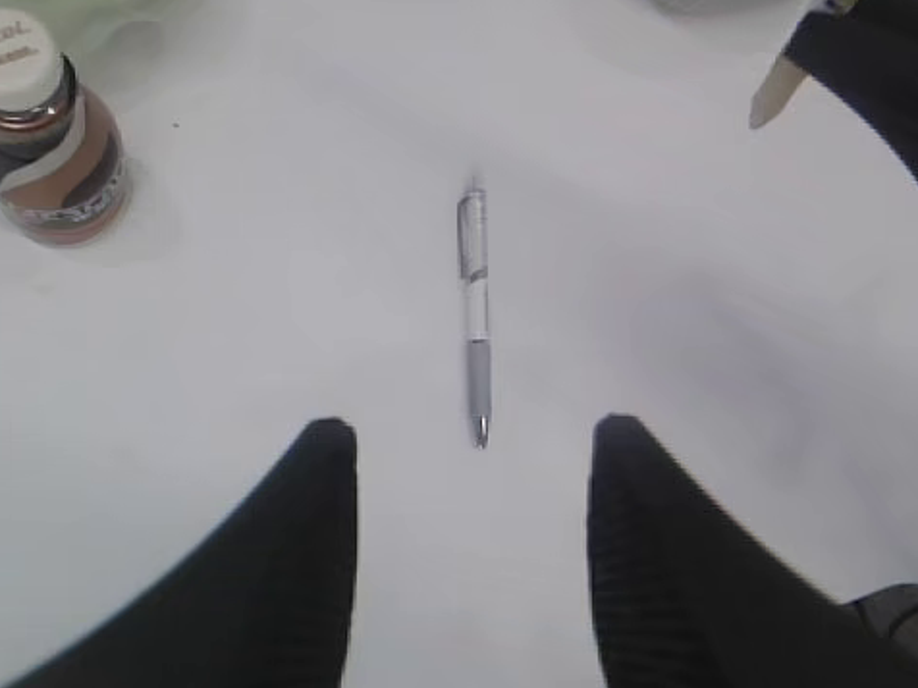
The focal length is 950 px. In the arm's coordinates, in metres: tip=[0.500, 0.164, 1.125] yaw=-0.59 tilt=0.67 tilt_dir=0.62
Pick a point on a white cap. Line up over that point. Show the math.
White cap: pixel (8, 60)
Spot straight below the gripper: (266, 479)
Error right in the picture ≈ -0.103 m
Error up in the picture ≈ 0.134 m
Picture right, in the arm's axes = (cos(yaw), sin(yaw)) = (cos(-0.59), sin(-0.59)) = (0.831, -0.556)
Picture up, in the arm's axes = (-sin(yaw), cos(yaw)) = (0.556, 0.831)
Move = error right × picture right + error up × picture up = -0.103 × (0.831, -0.556) + 0.134 × (0.556, 0.831) = (-0.011, 0.169) m
Target = tip + move = (0.500, 0.164) + (-0.011, 0.169) = (0.489, 0.333) m
Length of the move = √((-0.011)² + 0.169²) = 0.169 m
Lined up before the move (within 0.02 m)? 0.169 ≥ 0.02, so no
